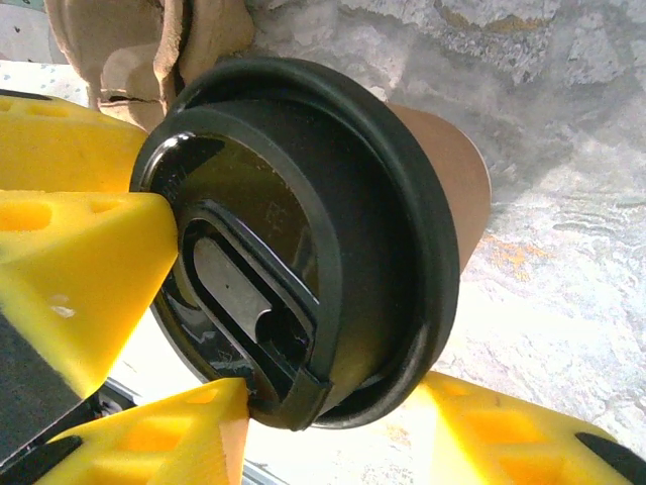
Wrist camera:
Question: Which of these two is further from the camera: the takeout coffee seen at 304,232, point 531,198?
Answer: point 531,198

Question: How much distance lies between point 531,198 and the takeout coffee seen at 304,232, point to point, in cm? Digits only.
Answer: 10.6

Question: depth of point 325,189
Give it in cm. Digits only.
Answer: 6.4

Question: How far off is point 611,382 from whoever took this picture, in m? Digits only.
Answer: 0.141

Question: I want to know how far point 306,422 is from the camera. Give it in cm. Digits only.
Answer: 7.6

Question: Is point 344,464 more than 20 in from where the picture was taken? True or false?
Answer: False.

